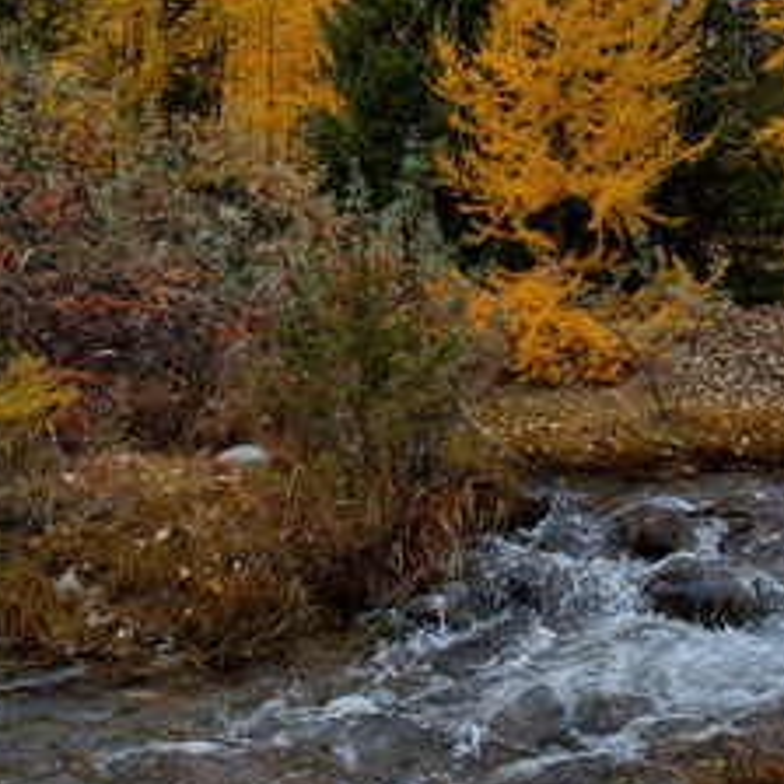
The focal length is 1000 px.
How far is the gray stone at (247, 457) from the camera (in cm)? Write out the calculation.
Endpoints: (216, 459), (269, 452)
Real span: about 36.7 cm
Apparent span = sqrt((269 - 216)^2 + (459 - 452)^2) = 53 px
Depth = focal length * real span / apparent span = 1000 * 36.7 / 53 = 692.5 cm
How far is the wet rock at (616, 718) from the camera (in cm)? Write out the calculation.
Endpoints: (572, 707), (651, 710)
Real span: about 34.1 cm
Apparent span = sqrt((651 - 572)^2 + (710 - 707)^2) = 79 px
Depth = focal length * real span / apparent span = 1000 * 34.1 / 79 = 431.6 cm
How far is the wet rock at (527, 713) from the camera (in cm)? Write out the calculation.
Endpoints: (489, 724), (570, 724)
Real span: about 34.6 cm
Apparent span = 570 - 489 = 81 px
Depth = focal length * real span / apparent span = 1000 * 34.6 / 81 = 427.2 cm
